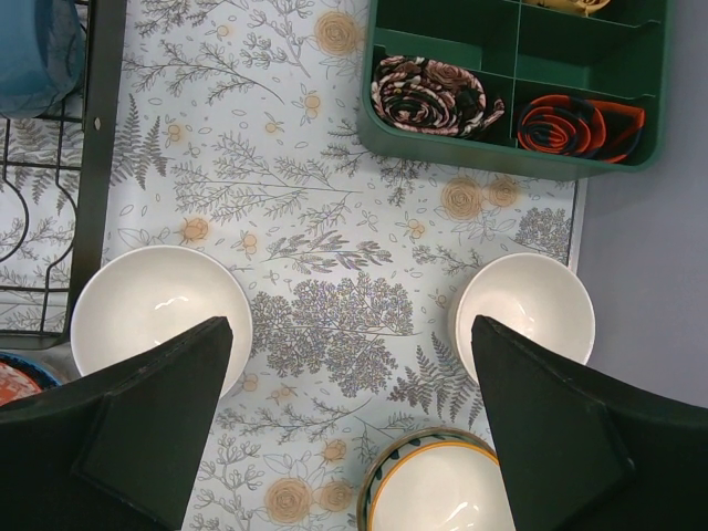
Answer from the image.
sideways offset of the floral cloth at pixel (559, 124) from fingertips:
17.3 cm to the right
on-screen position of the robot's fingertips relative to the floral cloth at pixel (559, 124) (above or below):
below
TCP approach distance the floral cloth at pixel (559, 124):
24.8 cm
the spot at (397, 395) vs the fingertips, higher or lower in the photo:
lower
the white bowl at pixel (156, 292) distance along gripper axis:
12.3 cm
